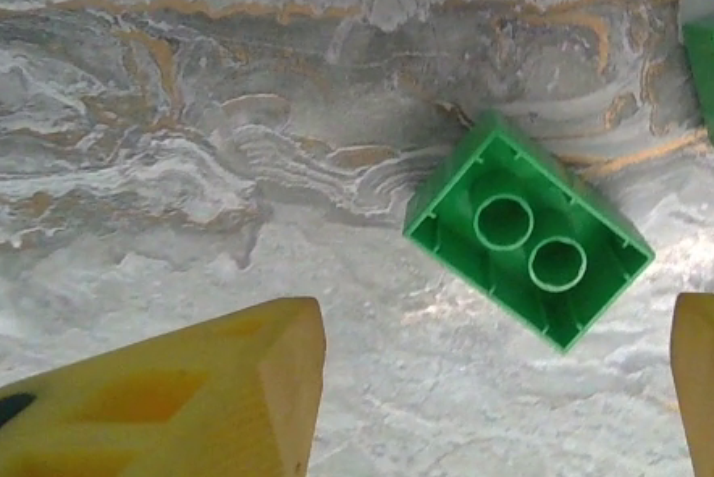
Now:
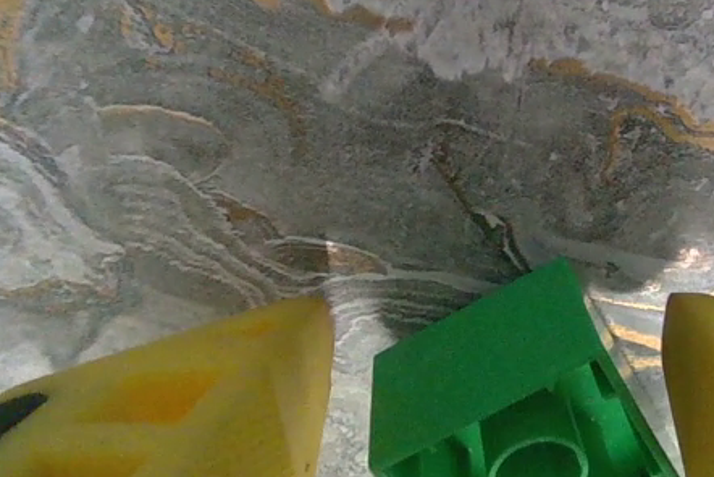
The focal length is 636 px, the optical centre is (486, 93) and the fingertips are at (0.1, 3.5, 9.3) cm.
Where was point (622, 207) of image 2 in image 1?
[521, 74]
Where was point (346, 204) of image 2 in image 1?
[362, 120]
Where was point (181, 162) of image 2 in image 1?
[269, 122]
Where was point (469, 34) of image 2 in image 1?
[392, 3]
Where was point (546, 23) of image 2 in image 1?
out of view
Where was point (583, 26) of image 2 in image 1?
out of view
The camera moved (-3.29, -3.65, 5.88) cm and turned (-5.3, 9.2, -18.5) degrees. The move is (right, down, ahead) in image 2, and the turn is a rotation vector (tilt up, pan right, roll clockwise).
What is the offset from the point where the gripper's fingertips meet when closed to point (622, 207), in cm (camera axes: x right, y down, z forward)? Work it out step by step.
In image 1: (521, 74)
Lens distortion: small
Without the rotation = (521, 74) rotated by (5.3, -9.2, 18.5) degrees = (434, 11)
Parallax in y = 11 - 207 = -196 px
Pixels from centre = 11 - 93 = -82 px
Depth = (focal length · move down - pixels from centre · move ahead) / parallax = (636 · (-3.65) - (-82) · 5.88) / (-196) = (-2321.4 - (-482.16)) / (-196) = -1839.24 / (-196) = 9.4 cm
Right of the camera = (x - centre x) · depth / focal length = (622 - 486) · 9.4 / 636 = 2.0 cm
Down from the camera = (y - centre y) · depth / focal length = (207 - 93) · 9.4 / 636 = 1.7 cm
Offset = (right, down, depth) - fingertips = (2.0, 1.7, 9.4) - (0.1, 3.5, 9.3) = (1.9, -1.8, 0.1) cm
Is that point where the fingertips would close? maybe
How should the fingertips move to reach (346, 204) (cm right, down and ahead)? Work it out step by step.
In image 1: (362, 120)
Lens distortion: small
Without the rotation = (362, 120) rotated by (5.3, -9.2, 18.5) degrees = (260, 2)
Parallax in y = 2 - 204 = -202 px
Pixels from centre = 2 - 93 = -91 px
Depth = (focal length · move down - pixels from centre · move ahead) / parallax = (636 · (-3.65) - (-91) · 5.88) / (-202) = (-2321.4 - (-535.08)) / (-202) = -1786.32 / (-202) = 8.8 cm
Right of the camera = (x - centre x) · depth / focal length = (346 - 486) · 8.8 / 636 = -1.9 cm
Down from the camera = (y - centre y) · depth / focal length = (204 - 93) · 8.8 / 636 = 1.5 cm
Offset = (right, down, depth) - fingertips = (-1.9, 1.5, 8.8) - (0.1, 3.5, 9.3) = (-2.0, -2.0, -0.5) cm
Is that point where the fingertips would close? no
